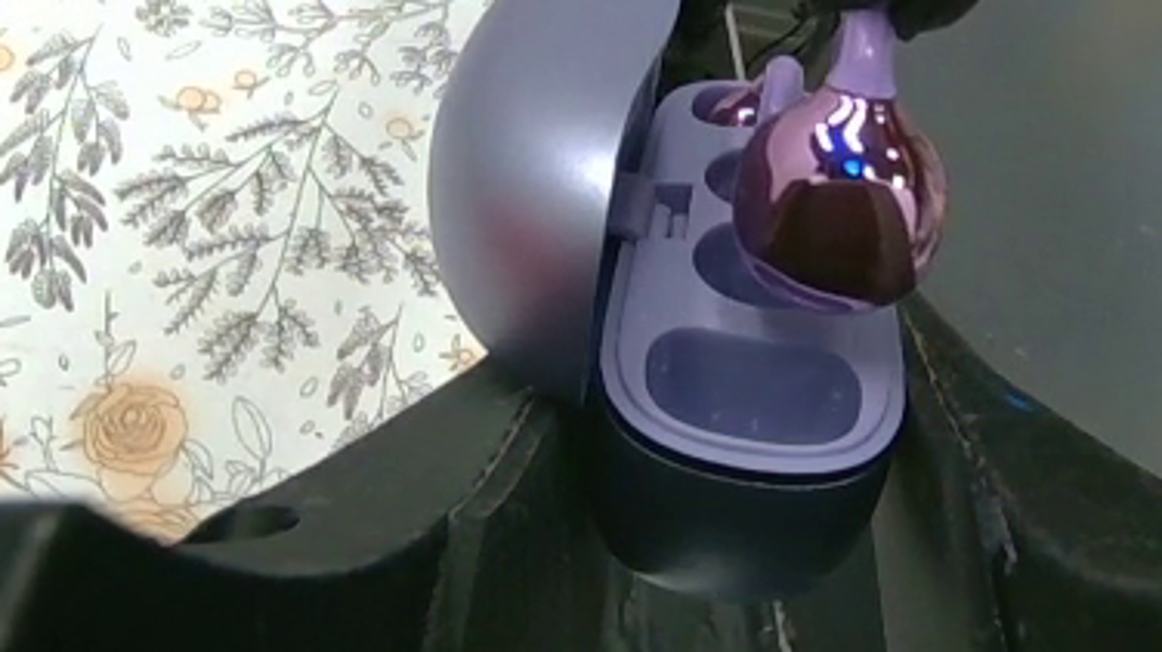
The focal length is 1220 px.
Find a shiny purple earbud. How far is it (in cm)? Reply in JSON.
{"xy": [835, 211], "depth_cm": 9.6}
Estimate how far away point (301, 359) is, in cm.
36.9
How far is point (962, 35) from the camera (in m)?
0.614
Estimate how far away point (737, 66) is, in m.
0.526
